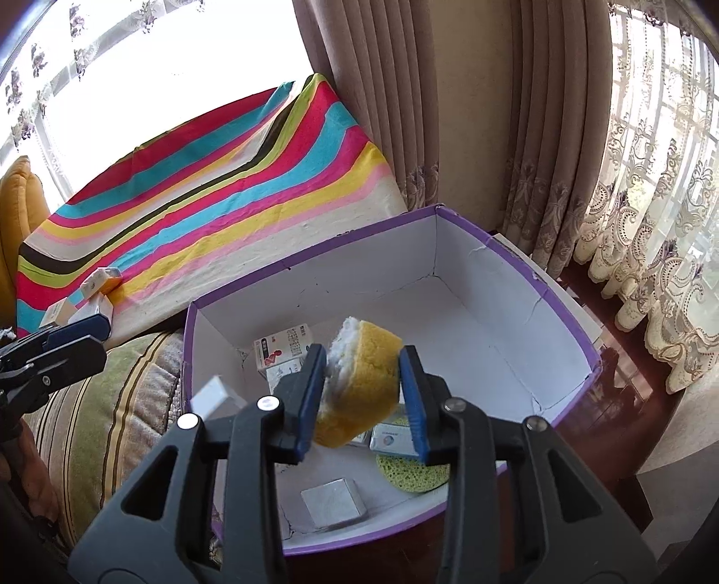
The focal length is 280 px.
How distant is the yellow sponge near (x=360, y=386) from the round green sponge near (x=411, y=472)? About 168 millimetres apart.
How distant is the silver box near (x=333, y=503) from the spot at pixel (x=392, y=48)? About 729 millimetres apart.
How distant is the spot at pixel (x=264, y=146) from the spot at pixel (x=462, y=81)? About 533 millimetres apart.
